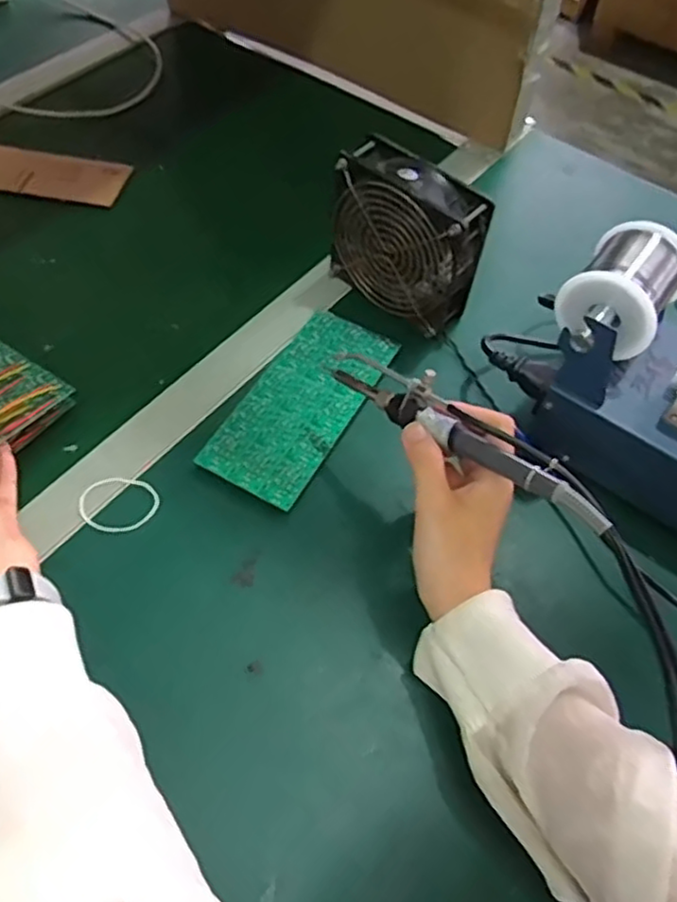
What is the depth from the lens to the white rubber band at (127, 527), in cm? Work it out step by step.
Edges: (78, 505), (160, 505)
Actual size across the line of sight ≈ 5.7 cm
Size in pixels = 160 − 78 = 82 px
Focal length ≈ 680 px
Distance from the camera = focal length × actual size / size in pixels = 680 × 5.7 / 82 = 47.3 cm
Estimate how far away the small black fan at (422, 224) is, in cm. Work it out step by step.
Edges: (334, 171), (480, 259)
Actual size across the line of sight ≈ 13.7 cm
Size in pixels = √((480 − 334)² + (259 − 171)²) = 170 px
Distance from the camera = focal length × actual size / size in pixels = 680 × 13.7 / 170 = 54.8 cm
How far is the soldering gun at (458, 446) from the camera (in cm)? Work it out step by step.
Edges: (354, 353), (600, 537)
Actual size across the line of sight ≈ 18.0 cm
Size in pixels = √((600 − 354)² + (537 − 353)²) = 307 px
Distance from the camera = focal length × actual size / size in pixels = 680 × 18.0 / 307 = 39.9 cm
